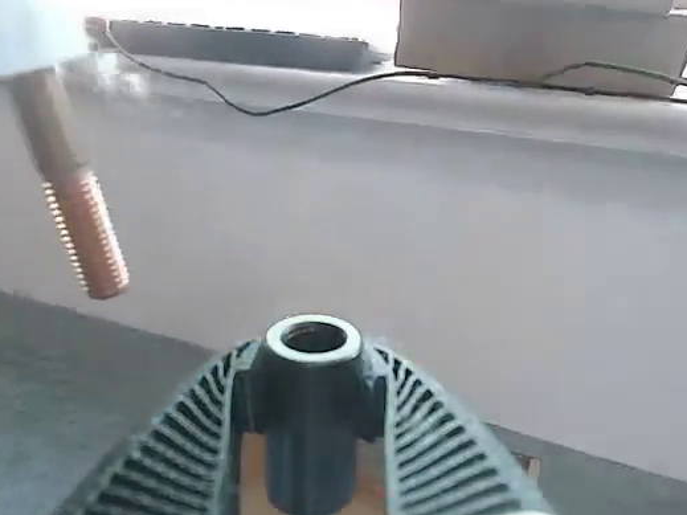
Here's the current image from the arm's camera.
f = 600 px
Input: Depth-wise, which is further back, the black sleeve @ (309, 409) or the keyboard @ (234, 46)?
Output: keyboard
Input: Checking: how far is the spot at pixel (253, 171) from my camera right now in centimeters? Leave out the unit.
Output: 51.1
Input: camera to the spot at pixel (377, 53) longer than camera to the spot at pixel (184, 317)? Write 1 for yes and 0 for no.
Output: 0
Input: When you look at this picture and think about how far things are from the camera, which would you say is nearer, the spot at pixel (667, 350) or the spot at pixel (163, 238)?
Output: spot at pixel (667, 350)
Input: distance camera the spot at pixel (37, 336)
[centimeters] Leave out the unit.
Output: 61.6
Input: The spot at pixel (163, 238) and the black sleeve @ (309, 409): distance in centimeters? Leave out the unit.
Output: 51.1
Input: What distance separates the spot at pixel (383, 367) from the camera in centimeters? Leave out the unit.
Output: 11.4
